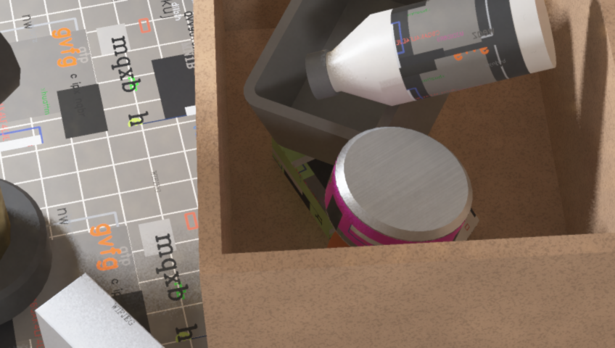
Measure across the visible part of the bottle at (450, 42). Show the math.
Physical size ≈ 15.3 cm
Edges: (308, 76), (548, 20)
Size in pixels = √((548 - 308)² + (76 - 20)²) = 246 px
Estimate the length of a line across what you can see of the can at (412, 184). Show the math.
Physical size ≈ 8.7 cm
Edges: (325, 189), (469, 181)
Size in pixels = √((469 - 325)² + (189 - 181)²) = 144 px
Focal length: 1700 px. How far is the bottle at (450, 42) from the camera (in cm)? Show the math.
Distance = focal length × physical size / size in pixels = 1700 × 15.3 / 246 = 105.7 cm
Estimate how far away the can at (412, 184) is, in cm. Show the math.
Distance = focal length × physical size / size in pixels = 1700 × 8.7 / 144 = 102.7 cm
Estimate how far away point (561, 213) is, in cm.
120.4
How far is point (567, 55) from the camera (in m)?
1.155
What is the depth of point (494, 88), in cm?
127.4
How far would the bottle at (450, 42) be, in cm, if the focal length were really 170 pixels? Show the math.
Distance = focal length × physical size / size in pixels = 170 × 15.3 / 246 = 10.6 cm
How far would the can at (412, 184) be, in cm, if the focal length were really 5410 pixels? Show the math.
Distance = focal length × physical size / size in pixels = 5410 × 8.7 / 144 = 326.9 cm
